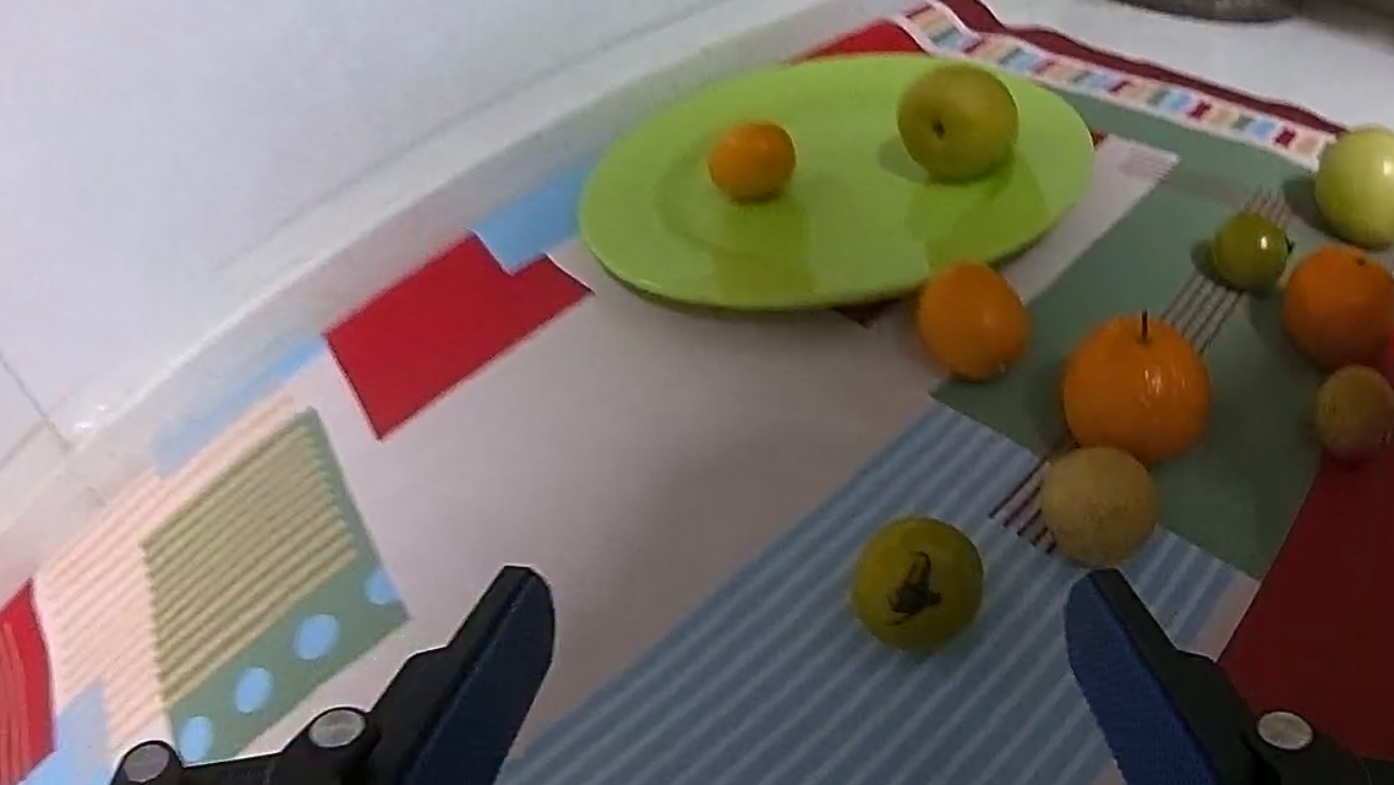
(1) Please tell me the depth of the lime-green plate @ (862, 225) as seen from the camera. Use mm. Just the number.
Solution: 288
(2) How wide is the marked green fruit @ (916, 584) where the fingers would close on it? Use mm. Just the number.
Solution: 27
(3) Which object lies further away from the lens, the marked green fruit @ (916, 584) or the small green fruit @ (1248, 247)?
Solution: small green fruit
